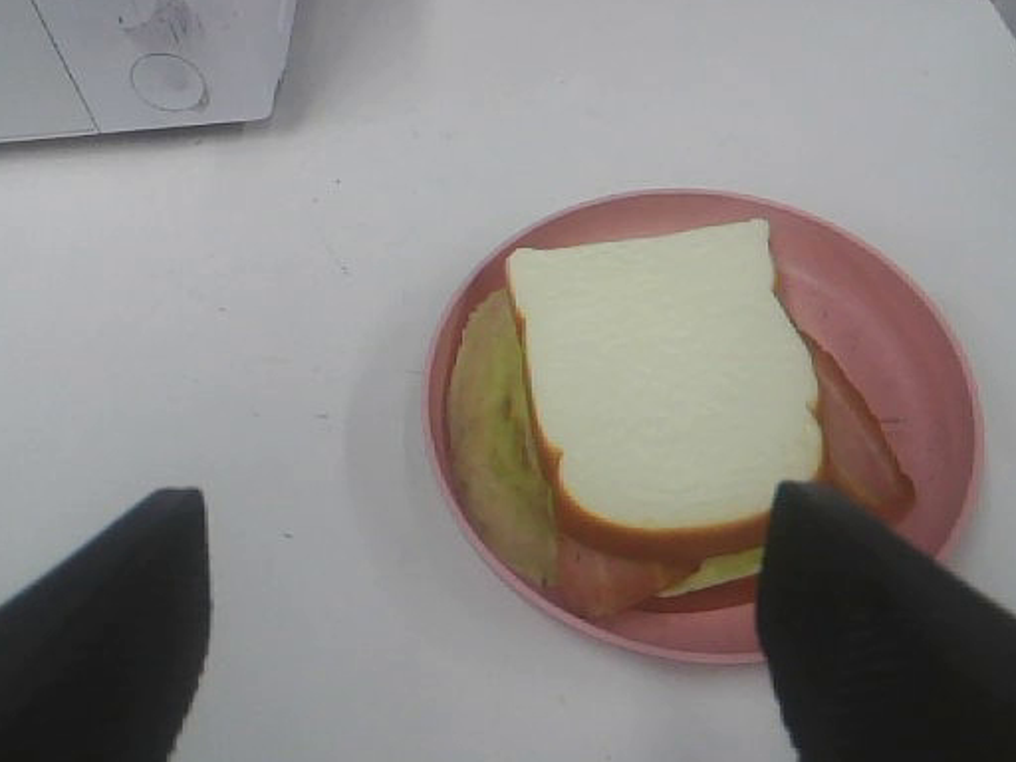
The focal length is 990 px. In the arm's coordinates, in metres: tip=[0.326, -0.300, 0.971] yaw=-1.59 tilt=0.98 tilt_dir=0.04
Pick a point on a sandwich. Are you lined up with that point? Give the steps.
Sandwich: pixel (639, 391)
Spot straight below the gripper: below the image
Error right in the image: about 0.043 m
Error up in the image: about 0.136 m
Image right, in the arm's axes = (cos(yaw), sin(yaw)) = (cos(-1.59), sin(-1.59)) = (-0.019, -1.000)
Image up, in the arm's axes = (-sin(yaw), cos(yaw)) = (1.000, -0.019)
Move = error right * image right + error up * image up = 0.043 * (-0.019, -1.000) + 0.136 * (1.000, -0.019) = (0.135, -0.046) m
New position = tip + move = (0.326, -0.300) + (0.135, -0.046) = (0.461, -0.346) m
Length of the move = sqrt(0.135^2 + (-0.046)^2) = 0.143 m
Lined up (within 0.02 m)? 0.143 >= 0.02, so no
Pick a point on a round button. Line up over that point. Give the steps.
Round button: pixel (169, 80)
Spot straight below the gripper: below the image
Error right in the image: about -0.171 m
Error up in the image: about 0.340 m
Image right, in the arm's axes = (cos(yaw), sin(yaw)) = (cos(-1.59), sin(-1.59)) = (-0.019, -1.000)
Image up, in the arm's axes = (-sin(yaw), cos(yaw)) = (1.000, -0.019)
Move = error right * image right + error up * image up = -0.171 * (-0.019, -1.000) + 0.340 * (1.000, -0.019) = (0.343, 0.165) m
New position = tip + move = (0.326, -0.300) + (0.343, 0.165) = (0.669, -0.135) m
Length of the move = sqrt(0.343^2 + 0.165^2) = 0.381 m
Lined up before moving (within 0.02 m)? 0.381 >= 0.02, so no
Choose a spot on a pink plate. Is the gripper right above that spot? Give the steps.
Pink plate: pixel (844, 292)
Spot straight below the gripper: below the image
Error right in the image: about 0.140 m
Error up in the image: about 0.206 m
Image right, in the arm's axes = (cos(yaw), sin(yaw)) = (cos(-1.59), sin(-1.59)) = (-0.019, -1.000)
Image up, in the arm's axes = (-sin(yaw), cos(yaw)) = (1.000, -0.019)
Move = error right * image right + error up * image up = 0.140 * (-0.019, -1.000) + 0.206 * (1.000, -0.019) = (0.203, -0.144) m
New position = tip + move = (0.326, -0.300) + (0.203, -0.144) = (0.529, -0.444) m
Length of the move = sqrt(0.203^2 + (-0.144)^2) = 0.249 m
Lined up (within 0.02 m)? 0.249 >= 0.02, so no
